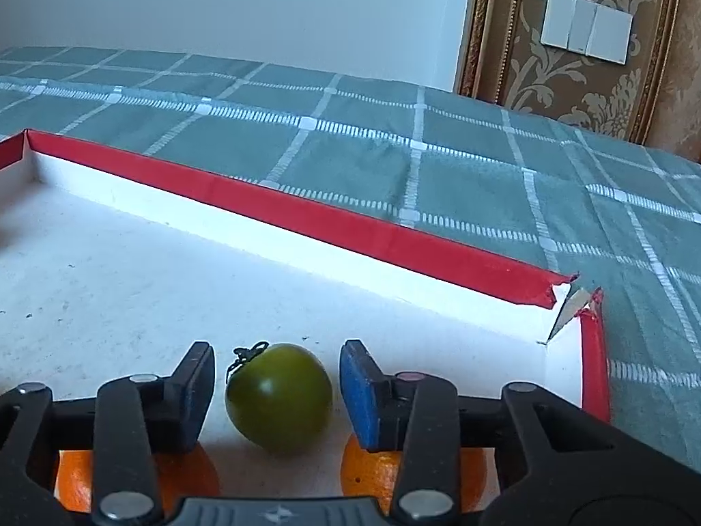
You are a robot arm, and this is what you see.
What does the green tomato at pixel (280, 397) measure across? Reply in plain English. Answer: The estimated width of the green tomato at pixel (280, 397) is 1.3 inches.
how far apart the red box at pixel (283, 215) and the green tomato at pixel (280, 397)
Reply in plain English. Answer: As the crow flies, the red box at pixel (283, 215) to the green tomato at pixel (280, 397) is 4.2 inches.
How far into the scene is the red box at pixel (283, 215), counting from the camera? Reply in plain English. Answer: The estimated depth of the red box at pixel (283, 215) from the camera is 9.4 inches.
